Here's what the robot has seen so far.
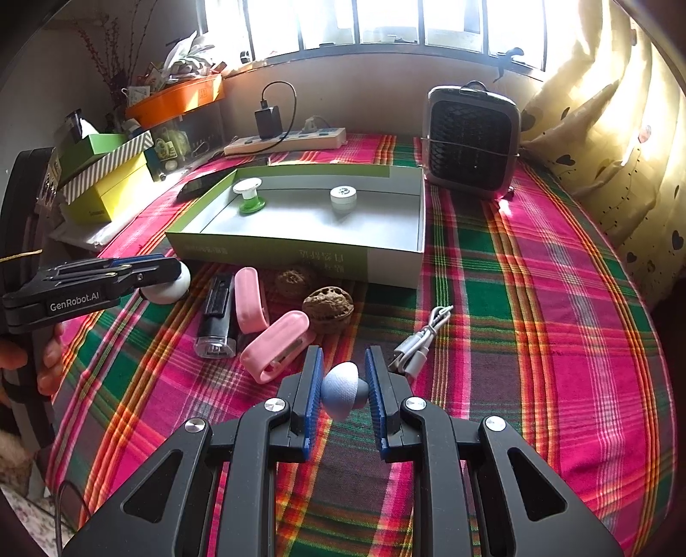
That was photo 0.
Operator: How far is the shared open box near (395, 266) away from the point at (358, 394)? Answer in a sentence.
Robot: As the crow flies, the shared open box near (395, 266) to the point at (358, 394) is 10.2cm.
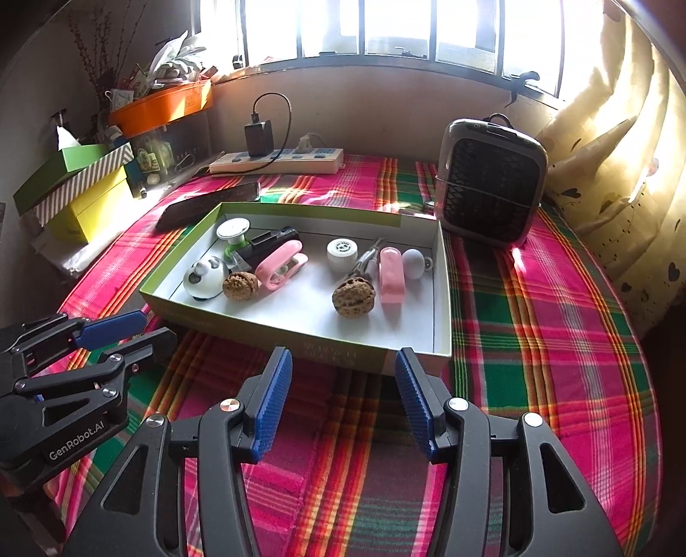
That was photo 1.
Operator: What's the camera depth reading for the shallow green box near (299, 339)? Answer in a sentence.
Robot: Seen from the camera, the shallow green box near (299, 339) lies at a depth of 15.5cm.
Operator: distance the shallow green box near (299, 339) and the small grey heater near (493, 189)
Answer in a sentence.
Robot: In the real scene, the shallow green box near (299, 339) and the small grey heater near (493, 189) are separated by 22.7cm, point to point.
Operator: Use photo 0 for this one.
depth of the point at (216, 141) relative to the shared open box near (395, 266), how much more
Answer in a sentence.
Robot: The point at (216, 141) is more remote from the camera than the shared open box near (395, 266) by 40.8cm.
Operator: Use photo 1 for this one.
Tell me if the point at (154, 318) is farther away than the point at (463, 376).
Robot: yep
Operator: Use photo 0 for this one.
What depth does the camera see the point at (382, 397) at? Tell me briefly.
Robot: Measured from the camera, the point at (382, 397) is 8.3cm away.
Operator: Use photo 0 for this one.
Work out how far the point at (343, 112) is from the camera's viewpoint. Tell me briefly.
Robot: The point at (343, 112) is at a depth of 51.4cm.
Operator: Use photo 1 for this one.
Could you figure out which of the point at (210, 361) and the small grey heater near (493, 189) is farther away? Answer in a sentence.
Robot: Of the point at (210, 361) and the small grey heater near (493, 189), the more distant from the viewpoint is the small grey heater near (493, 189).
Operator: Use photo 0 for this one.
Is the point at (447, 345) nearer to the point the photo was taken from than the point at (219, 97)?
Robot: yep
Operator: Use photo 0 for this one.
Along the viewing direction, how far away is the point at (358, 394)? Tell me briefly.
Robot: Measured from the camera, the point at (358, 394) is 9.9cm away.
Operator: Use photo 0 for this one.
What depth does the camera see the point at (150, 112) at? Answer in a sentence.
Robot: Looking through the camera, the point at (150, 112) is about 40.0cm away.
